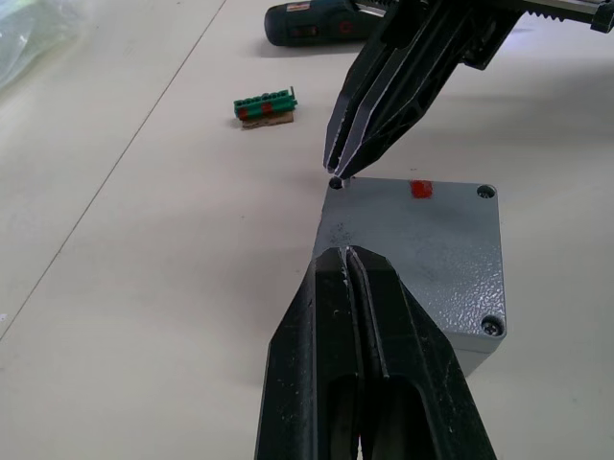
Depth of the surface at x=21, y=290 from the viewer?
24.7 centimeters
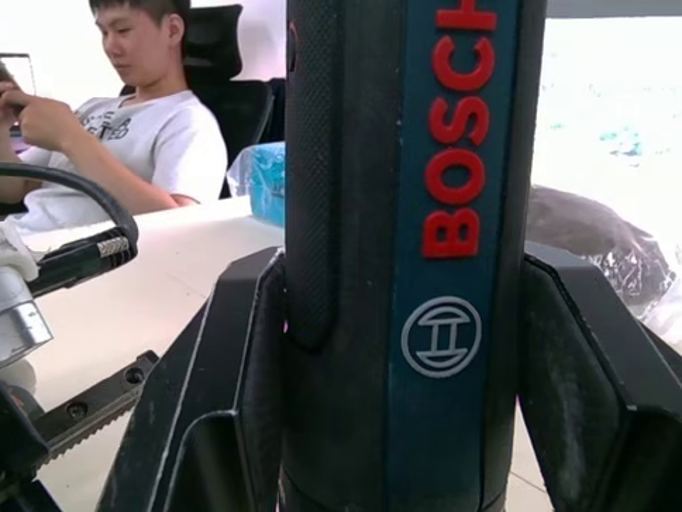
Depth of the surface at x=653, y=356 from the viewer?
6.4 centimeters
